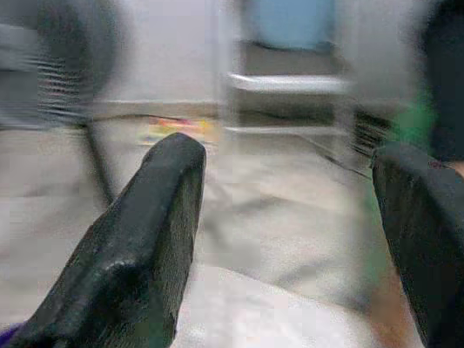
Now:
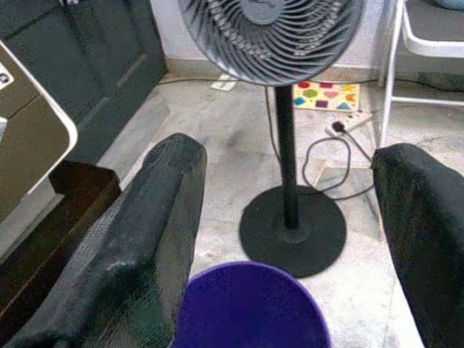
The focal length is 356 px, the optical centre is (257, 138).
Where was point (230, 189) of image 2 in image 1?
[71, 238]
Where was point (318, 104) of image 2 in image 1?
hidden
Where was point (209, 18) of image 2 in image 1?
out of view
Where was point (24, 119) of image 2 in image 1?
out of view
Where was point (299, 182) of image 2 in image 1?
hidden
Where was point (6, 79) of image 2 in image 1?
out of view
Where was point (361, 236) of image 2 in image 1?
[206, 266]
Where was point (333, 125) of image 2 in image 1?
hidden
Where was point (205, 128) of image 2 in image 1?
[50, 175]
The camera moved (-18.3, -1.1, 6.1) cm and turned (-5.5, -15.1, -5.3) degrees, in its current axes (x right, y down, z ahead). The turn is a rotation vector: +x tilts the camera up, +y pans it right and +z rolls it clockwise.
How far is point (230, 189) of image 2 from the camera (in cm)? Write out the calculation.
In image 1: (71, 238)
Lens distortion: small
With the camera's turn undone = (71, 238) rotated by (5.5, 15.1, 5.3) degrees = (175, 183)
Shift in x = 175 - 230 = -55 px
Pixels from centre = 175 - 257 = -82 px
Depth = (focal length * move right - pixels from centre * move ahead) / shift = (356 * (-18.3) - (-82) * 6.1) / (-55) = (-6514.8 - (-500.2)) / (-55) = -6014.6 / (-55) = 109.4 cm
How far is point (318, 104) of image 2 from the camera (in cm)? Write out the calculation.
In image 1: hidden, so can't triangulate
Depth ~ 136.9 cm
